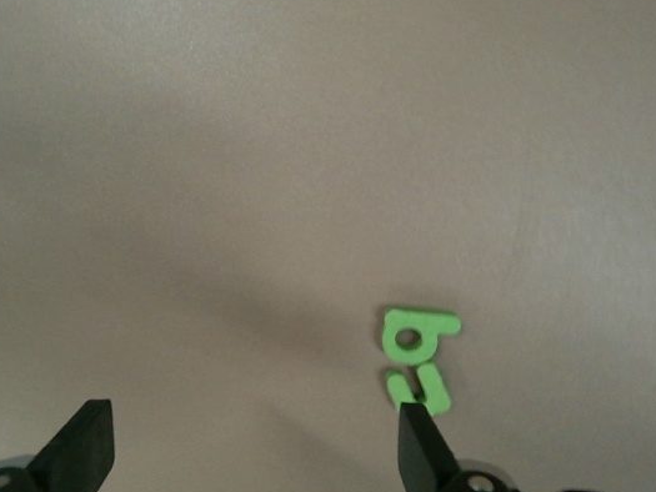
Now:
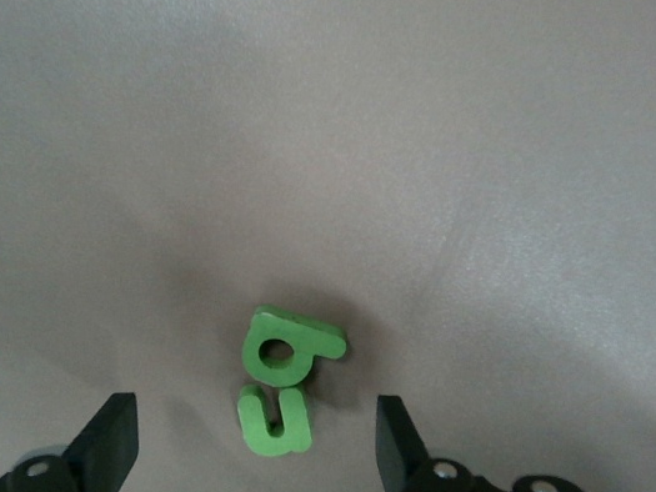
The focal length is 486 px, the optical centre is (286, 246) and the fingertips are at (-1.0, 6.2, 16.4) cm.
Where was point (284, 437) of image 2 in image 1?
[428, 403]
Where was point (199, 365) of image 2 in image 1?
[351, 360]
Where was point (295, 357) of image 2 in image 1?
[423, 339]
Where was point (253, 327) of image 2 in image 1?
[387, 323]
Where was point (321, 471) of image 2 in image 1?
[463, 426]
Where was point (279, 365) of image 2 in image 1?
[412, 348]
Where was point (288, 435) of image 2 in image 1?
[431, 400]
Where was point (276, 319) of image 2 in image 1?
[403, 313]
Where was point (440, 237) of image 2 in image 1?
[512, 226]
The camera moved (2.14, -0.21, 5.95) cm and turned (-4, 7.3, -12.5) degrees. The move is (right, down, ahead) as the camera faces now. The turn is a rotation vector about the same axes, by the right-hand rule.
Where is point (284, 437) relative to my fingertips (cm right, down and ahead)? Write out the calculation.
Same point in image 1: (428, 403)
Lens distortion: small
With the camera's turn undone = (428, 403) rotated by (4, -7.3, 12.5) degrees = (329, 382)
Disparity in y = 382 - 437 = -55 px
Pixels from centre = 382 - 246 = 136 px
Depth = (focal length * move down - pixels from centre * move ahead) / disparity = (486 * (-0.21) - 136 * 5.95) / (-55) = (-102.06 - 809.2) / (-55) = -911.26 / (-55) = 16.6 cm
Right of the camera = (x - centre x) * depth / focal length = (284 - 286) * 16.6 / 486 = -0.1 cm
Down from the camera = (y - centre y) * depth / focal length = (437 - 246) * 16.6 / 486 = 6.5 cm
From the fingertips = (right, down, depth) - fingertips = (-0.1, 6.5, 16.6) - (-1.0, 6.2, 16.4) = (0.9, 0.3, 0.2) cm
Between the fingers? yes
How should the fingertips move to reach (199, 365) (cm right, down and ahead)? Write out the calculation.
Same point in image 1: (351, 360)
Lens distortion: small
With the camera's turn undone = (351, 360) rotated by (4, -7.3, 12.5) degrees = (267, 329)
Disparity in x = 267 - 199 = 68 px
Pixels from centre = 267 - 286 = -19 px
Depth = (focal length * move right - pixels from centre * move ahead) / disparity = (486 * 2.14 - (-19) * 5.95) / 68 = (1040.04 - (-113.05)) / 68 = 1153.09 / 68 = 17.0 cm
Right of the camera = (x - centre x) * depth / focal length = (199 - 286) * 17.0 / 486 = -3.0 cm
Down from the camera = (y - centre y) * depth / focal length = (365 - 246) * 17.0 / 486 = 4.2 cm
From the fingertips = (right, down, depth) - fingertips = (-3.0, 4.2, 17.0) - (-1.0, 6.2, 16.4) = (-2.0, -2.0, 0.6) cm
Between the fingers? no
